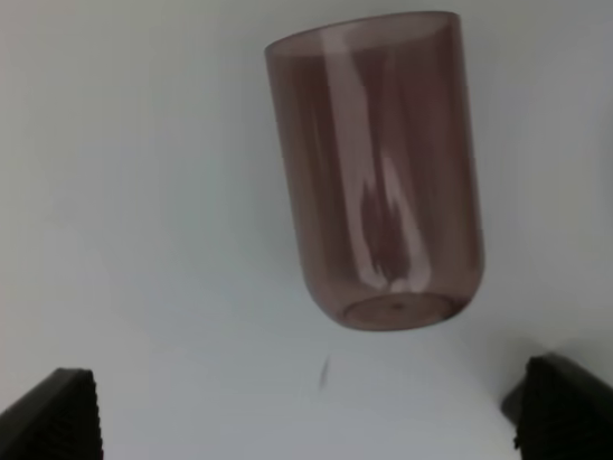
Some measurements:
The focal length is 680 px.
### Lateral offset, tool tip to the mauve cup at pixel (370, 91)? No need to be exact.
Right by 2 centimeters

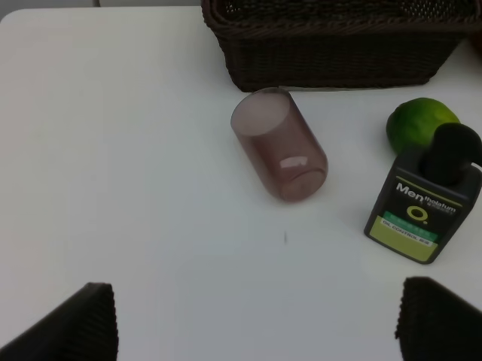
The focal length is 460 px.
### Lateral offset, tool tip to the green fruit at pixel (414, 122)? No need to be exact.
Right by 16 centimeters

